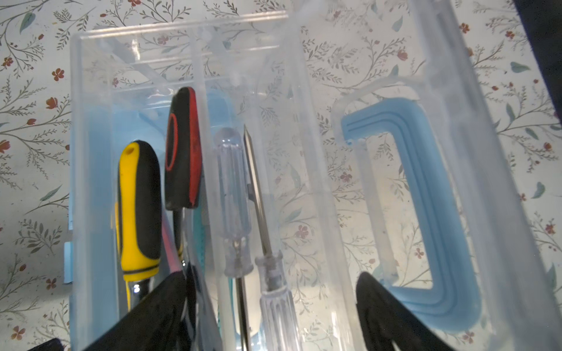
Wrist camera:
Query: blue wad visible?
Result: No
